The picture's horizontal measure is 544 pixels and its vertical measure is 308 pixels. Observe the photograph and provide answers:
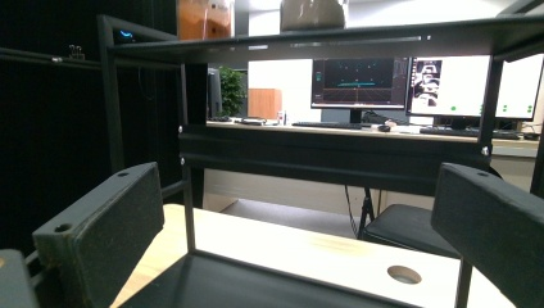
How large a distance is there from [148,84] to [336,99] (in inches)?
46.78

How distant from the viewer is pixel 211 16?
0.874 ft

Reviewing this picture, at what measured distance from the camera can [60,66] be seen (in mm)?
1169

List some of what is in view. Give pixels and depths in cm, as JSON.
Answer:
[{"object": "jar", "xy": [204, 16], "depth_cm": 26.5}]

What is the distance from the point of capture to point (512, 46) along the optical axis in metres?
0.217

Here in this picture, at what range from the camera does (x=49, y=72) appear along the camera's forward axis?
1164mm

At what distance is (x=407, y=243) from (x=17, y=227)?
1518 mm

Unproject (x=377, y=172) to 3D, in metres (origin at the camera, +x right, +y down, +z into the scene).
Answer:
(0.112, 0.020, 0.295)

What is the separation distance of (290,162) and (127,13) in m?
1.577

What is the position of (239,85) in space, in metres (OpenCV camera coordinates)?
(-0.485, -1.015, 4.147)

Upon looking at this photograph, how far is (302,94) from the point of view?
3.756 metres

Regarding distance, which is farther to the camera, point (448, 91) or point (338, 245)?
point (448, 91)

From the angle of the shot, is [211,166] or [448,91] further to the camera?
[448,91]

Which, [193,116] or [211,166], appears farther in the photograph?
[193,116]

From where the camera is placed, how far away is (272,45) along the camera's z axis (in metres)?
0.243

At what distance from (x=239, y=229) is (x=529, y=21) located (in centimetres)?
49.1

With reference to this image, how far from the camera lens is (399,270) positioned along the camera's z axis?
418mm

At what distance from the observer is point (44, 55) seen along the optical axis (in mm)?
1106
